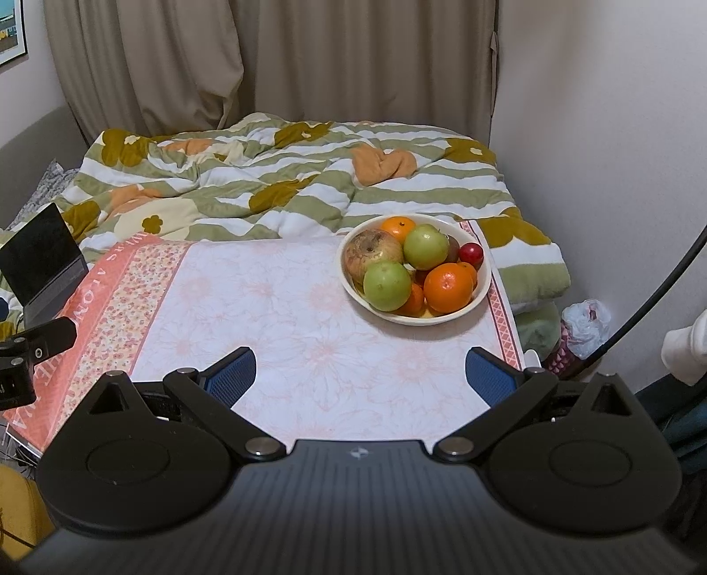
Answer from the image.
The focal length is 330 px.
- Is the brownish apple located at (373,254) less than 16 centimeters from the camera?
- No
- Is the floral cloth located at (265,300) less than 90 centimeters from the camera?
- Yes
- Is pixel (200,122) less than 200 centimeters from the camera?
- Yes
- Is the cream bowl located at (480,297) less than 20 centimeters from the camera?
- No
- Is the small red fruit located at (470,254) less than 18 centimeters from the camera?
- No
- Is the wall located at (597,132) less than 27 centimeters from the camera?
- No
